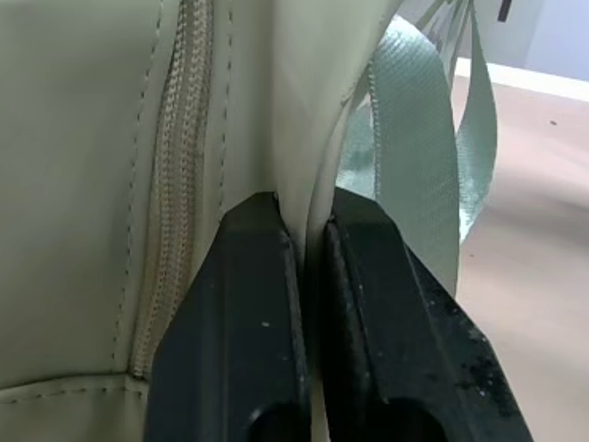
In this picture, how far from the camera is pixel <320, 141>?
approx. 82 millimeters
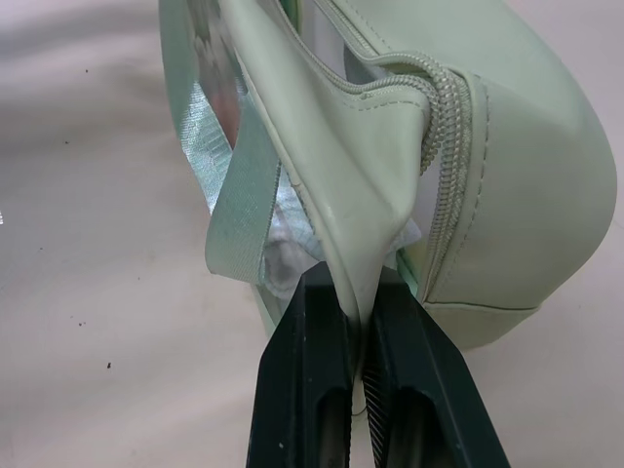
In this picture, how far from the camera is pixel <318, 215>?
approx. 68 millimeters
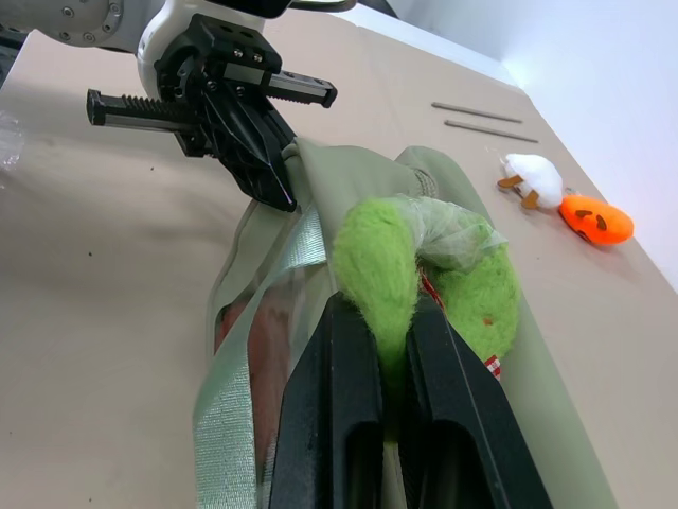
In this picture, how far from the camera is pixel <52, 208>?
approx. 271 millimeters
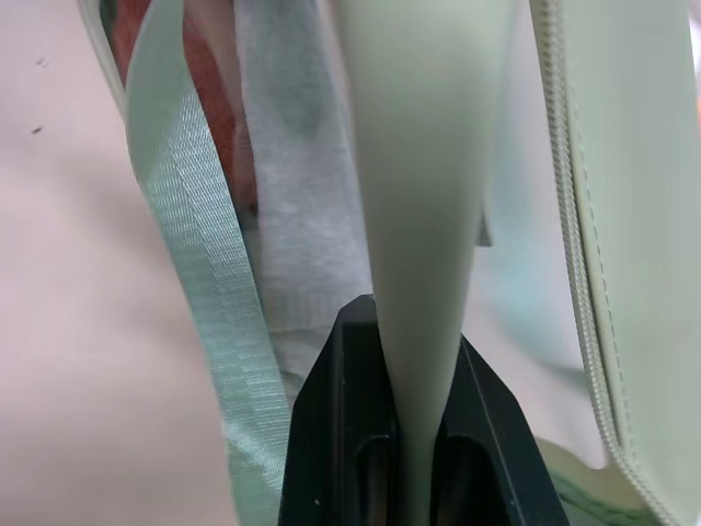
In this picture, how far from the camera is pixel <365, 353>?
approx. 66 millimeters
